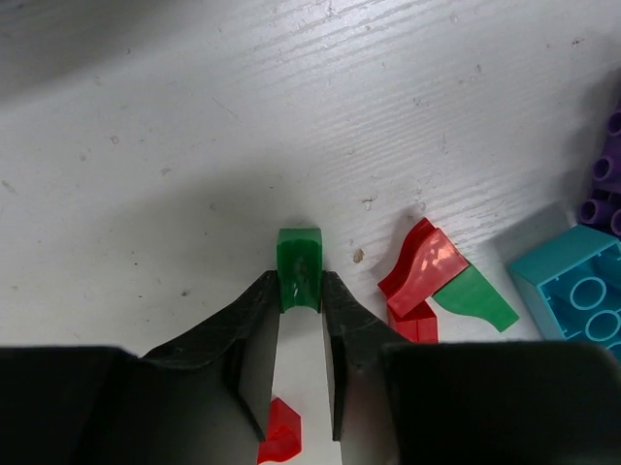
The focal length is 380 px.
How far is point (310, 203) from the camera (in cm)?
14.4
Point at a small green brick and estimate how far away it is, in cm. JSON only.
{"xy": [299, 255], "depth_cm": 13.7}
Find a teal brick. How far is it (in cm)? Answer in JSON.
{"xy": [571, 292], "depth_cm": 13.5}
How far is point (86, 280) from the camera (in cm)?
14.9
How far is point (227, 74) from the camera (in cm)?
12.9
